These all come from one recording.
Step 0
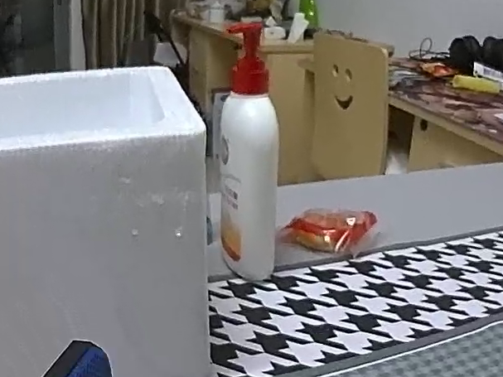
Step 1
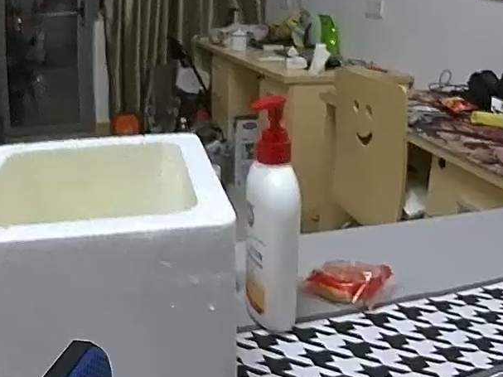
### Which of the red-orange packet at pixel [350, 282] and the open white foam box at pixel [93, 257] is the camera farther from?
My answer is the red-orange packet.

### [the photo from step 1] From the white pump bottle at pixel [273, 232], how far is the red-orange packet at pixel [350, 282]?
11.8 cm or so.

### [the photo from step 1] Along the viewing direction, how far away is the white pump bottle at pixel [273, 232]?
40.2 cm, roughly.

